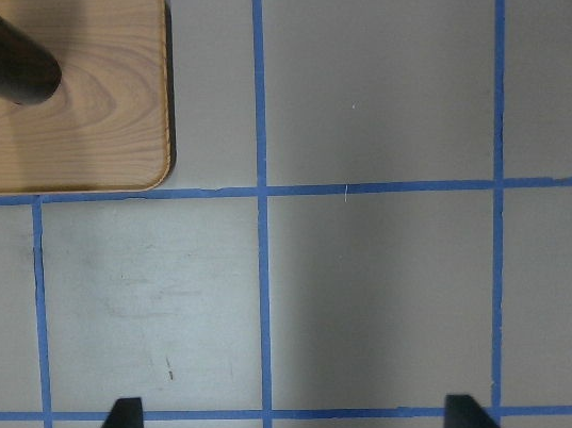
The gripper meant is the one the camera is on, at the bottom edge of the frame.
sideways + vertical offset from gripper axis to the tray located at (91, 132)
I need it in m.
You'd move 0.182m to the left and 0.122m up.

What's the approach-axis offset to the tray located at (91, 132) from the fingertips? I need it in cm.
The tray located at (91, 132): 37.3cm.

